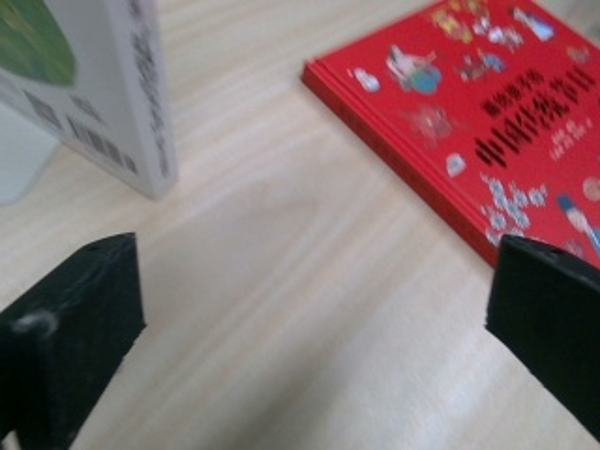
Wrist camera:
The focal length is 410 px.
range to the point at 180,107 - 18.4 cm
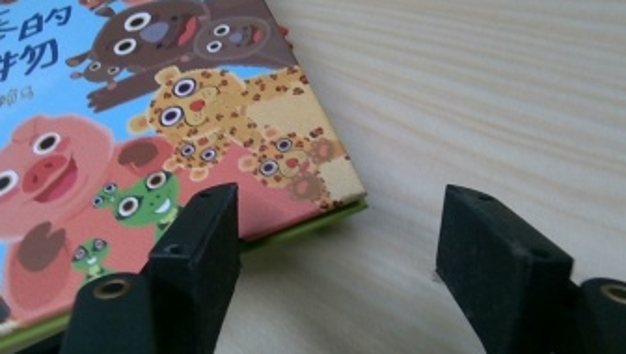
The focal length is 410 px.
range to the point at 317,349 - 11.5 cm
